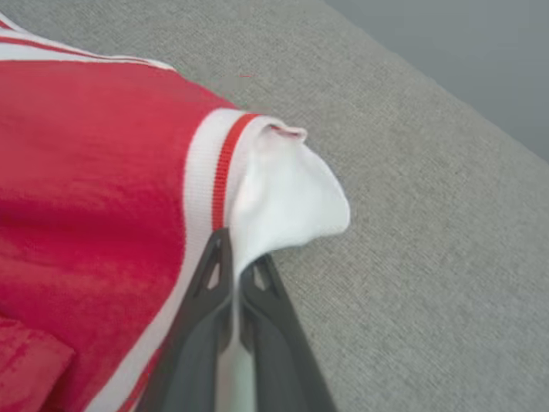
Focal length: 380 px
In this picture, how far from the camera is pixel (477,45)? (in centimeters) about 43.5 centimeters
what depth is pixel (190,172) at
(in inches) about 4.7 inches
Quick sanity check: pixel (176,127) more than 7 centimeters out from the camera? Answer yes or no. yes
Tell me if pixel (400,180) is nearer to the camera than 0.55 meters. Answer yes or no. yes
